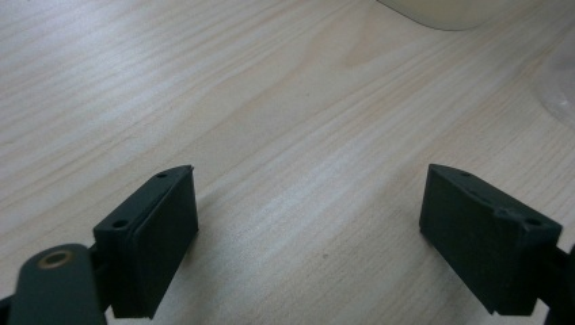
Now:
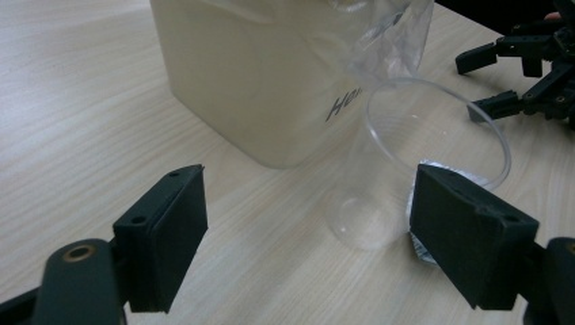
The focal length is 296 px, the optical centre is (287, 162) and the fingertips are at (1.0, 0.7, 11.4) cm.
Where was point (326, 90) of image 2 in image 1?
out of view
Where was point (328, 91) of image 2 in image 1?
out of view
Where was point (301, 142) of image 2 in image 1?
out of view
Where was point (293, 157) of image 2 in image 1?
[470, 16]
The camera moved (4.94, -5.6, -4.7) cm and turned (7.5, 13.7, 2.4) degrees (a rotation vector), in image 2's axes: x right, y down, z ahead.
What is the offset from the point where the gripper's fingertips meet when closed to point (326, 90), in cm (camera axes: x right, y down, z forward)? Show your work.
In image 1: out of view, so can't triangulate
Depth ≈ 16.7 cm
Right of the camera = (x − centre x) × depth / focal length = (326 − 287) × 16.7 / 296 = 2.2 cm
Down from the camera = (y − centre y) × depth / focal length = (90 − 162) × 16.7 / 296 = -4.1 cm
From the fingertips = (right, down, depth) − fingertips = (2.2, -4.1, 16.7) − (1.0, 0.7, 11.4) = (1.2, -4.8, 5.3) cm
If I closed now, would that point be between the fingertips? no
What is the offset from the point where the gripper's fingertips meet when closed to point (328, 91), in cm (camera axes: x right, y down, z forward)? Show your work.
In image 1: out of view, so can't triangulate
Depth ≈ 17.0 cm
Right of the camera = (x − centre x) × depth / focal length = (328 − 287) × 17.0 / 296 = 2.4 cm
Down from the camera = (y − centre y) × depth / focal length = (91 − 162) × 17.0 / 296 = -4.1 cm
From the fingertips = (right, down, depth) − fingertips = (2.4, -4.1, 17.0) − (1.0, 0.7, 11.4) = (1.4, -4.8, 5.6) cm
If I closed now, would that point be between the fingertips? no
